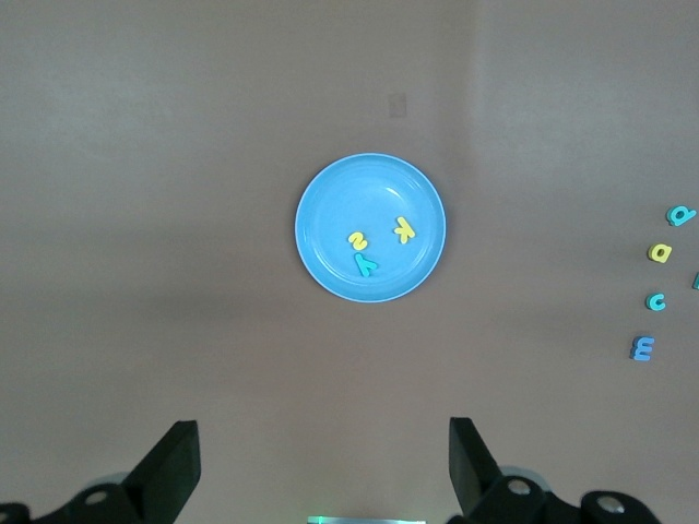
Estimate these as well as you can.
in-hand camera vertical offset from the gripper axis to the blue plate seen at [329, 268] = Up 24 millimeters
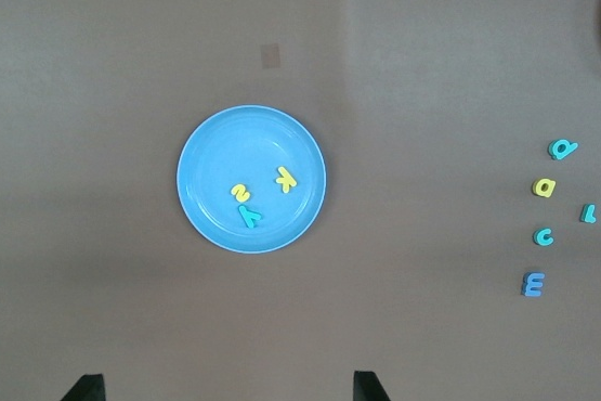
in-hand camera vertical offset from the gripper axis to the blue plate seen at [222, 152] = Up 120 millimeters
